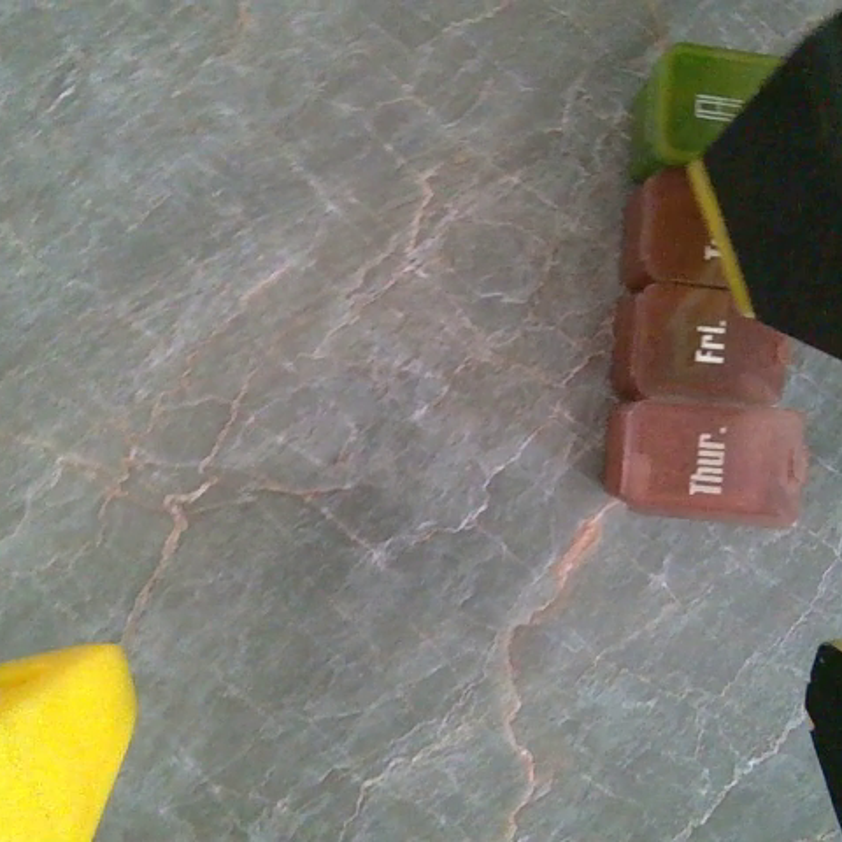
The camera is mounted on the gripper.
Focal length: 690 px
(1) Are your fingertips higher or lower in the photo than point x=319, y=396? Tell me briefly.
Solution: In the photo, the fingertips appear lower than point x=319, y=396.
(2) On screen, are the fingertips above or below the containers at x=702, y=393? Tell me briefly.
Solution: In the photo, the fingertips are below the containers at x=702, y=393.
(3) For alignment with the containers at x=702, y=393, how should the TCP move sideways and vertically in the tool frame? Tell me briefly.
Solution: Shift it 2.3 in to the right and 0.2 in up.
